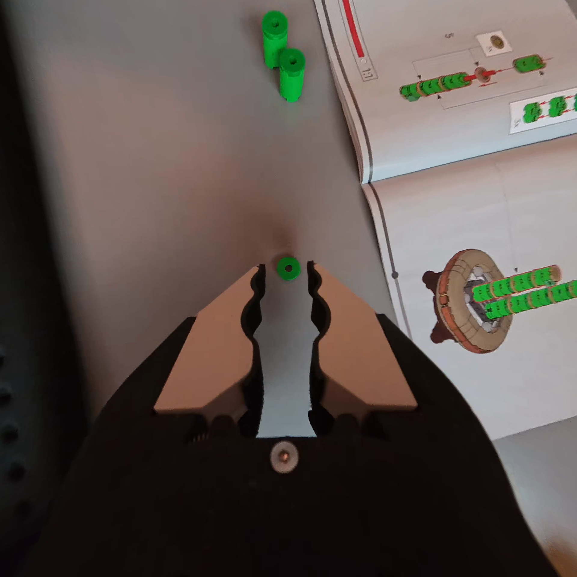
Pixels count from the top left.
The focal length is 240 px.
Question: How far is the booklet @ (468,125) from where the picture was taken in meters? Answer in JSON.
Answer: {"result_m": 0.162}

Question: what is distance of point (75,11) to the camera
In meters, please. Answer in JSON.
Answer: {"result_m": 0.165}

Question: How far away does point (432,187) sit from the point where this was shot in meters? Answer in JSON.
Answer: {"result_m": 0.169}

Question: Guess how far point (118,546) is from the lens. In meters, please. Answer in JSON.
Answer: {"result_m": 0.039}

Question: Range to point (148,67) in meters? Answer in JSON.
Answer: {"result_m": 0.166}

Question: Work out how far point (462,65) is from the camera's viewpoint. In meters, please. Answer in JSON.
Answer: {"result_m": 0.167}

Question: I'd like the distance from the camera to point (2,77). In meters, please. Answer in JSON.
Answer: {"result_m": 0.150}

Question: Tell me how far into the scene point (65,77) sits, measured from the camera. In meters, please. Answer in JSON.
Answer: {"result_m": 0.164}

